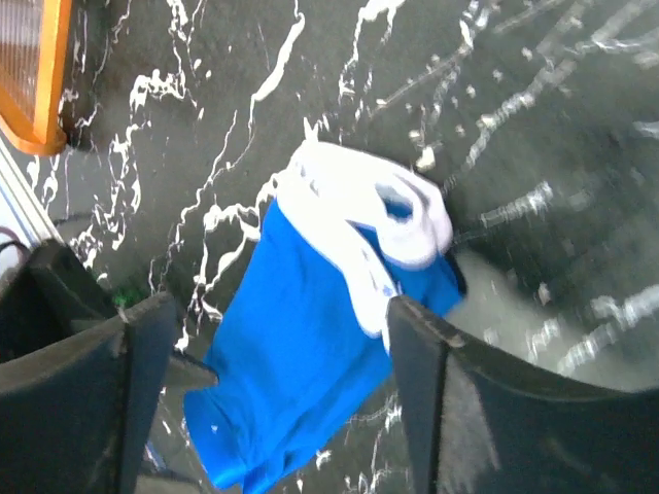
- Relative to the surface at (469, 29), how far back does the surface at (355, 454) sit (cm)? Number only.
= 7.9
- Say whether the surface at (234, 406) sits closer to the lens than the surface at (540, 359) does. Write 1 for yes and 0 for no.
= 0
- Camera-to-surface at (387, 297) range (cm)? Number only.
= 18.2
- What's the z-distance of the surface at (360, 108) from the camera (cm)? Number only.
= 20.3
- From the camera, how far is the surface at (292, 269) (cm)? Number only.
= 22.9
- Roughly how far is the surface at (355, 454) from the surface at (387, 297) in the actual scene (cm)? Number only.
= 11.7
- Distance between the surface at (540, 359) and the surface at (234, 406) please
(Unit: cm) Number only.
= 17.8
